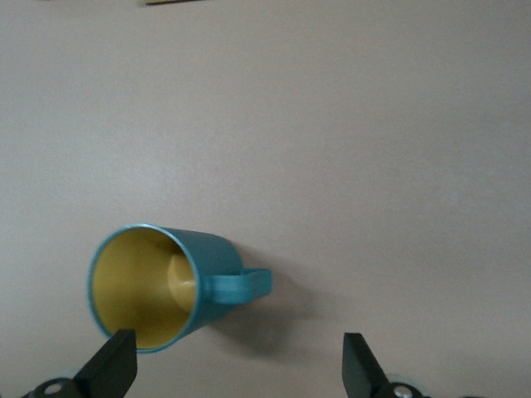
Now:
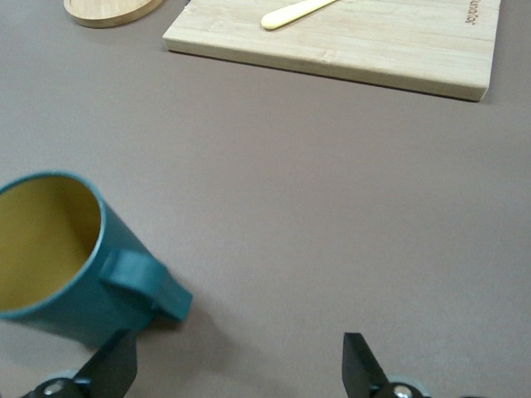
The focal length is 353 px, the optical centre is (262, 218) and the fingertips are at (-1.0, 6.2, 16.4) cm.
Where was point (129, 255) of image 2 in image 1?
[221, 279]
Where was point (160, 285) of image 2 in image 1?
[251, 291]
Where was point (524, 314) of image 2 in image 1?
out of view
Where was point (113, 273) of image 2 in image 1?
[214, 296]
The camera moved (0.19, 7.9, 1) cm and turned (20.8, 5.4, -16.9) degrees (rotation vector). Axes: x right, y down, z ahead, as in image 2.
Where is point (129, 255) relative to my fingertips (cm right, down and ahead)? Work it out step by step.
Match in image 1: (221, 279)
Lens distortion: small
Corrected for the turn = (221, 279) rotated by (-20.8, -5.4, 16.9) degrees = (139, 404)
Parallax in y = 404 - 255 = 149 px
Pixels from centre = 404 - 218 = 186 px
Depth = (focal length × move down - pixels from centre × move ahead) / parallax = (353 × 7.9 - 186 × 1) / 149 = (2788.7 - 186) / 149 = 2602.7 / 149 = 17.5 cm
Right of the camera = (x - centre x) × depth / focal length = (129 - 262) × 17.5 / 353 = -6.6 cm
Down from the camera = (y - centre y) × depth / focal length = (255 - 218) × 17.5 / 353 = 1.8 cm
Offset = (right, down, depth) - fingertips = (-6.6, 1.8, 17.5) - (-1.0, 6.2, 16.4) = (-5.6, -4.4, 1.1) cm
Between the fingers? no
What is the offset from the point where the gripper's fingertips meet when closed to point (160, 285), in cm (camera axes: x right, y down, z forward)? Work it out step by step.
Match in image 1: (251, 291)
Lens distortion: small
Corrected for the turn = (251, 291) rotated by (-20.8, -5.4, 16.9) degrees = (168, 429)
Parallax in y = 429 - 285 = 144 px
Pixels from centre = 429 - 218 = 211 px
Depth = (focal length × move down - pixels from centre × move ahead) / parallax = (353 × 7.9 - 211 × 1) / 144 = (2788.7 - 211) / 144 = 2577.7 / 144 = 17.9 cm
Right of the camera = (x - centre x) × depth / focal length = (160 - 262) × 17.9 / 353 = -5.2 cm
Down from the camera = (y - centre y) × depth / focal length = (285 - 218) × 17.9 / 353 = 3.4 cm
Offset = (right, down, depth) - fingertips = (-5.2, 3.4, 17.9) - (-1.0, 6.2, 16.4) = (-4.2, -2.8, 1.5) cm
Between the fingers? no
